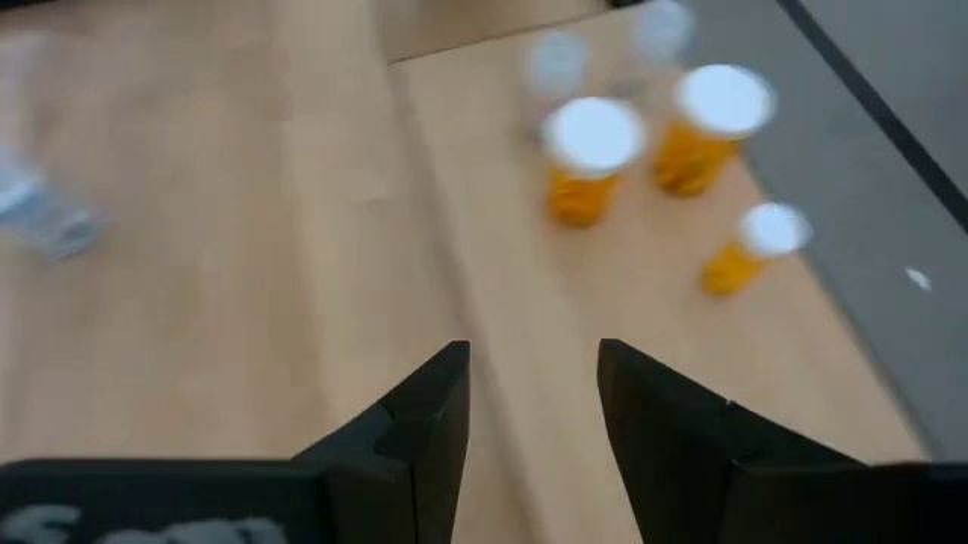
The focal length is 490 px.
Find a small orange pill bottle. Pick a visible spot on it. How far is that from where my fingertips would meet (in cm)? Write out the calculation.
Where the fingertips would meet: pixel (533, 356), depth ≈ 10.9 cm
Small orange pill bottle: pixel (593, 133), depth ≈ 24.0 cm
Forward = object depth - fingertip depth = 24.0 - 10.9 = 13.1 cm
Right of the fingertips ≈ 4.3 cm
Down from the fingertips ≈ -8.7 cm
Distance = √(forward² + right² + down²) = √(13.1² + 4.3² + (-8.7)²) = 16.3 cm
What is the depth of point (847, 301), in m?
1.186
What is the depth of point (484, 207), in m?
0.302
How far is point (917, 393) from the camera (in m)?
1.092
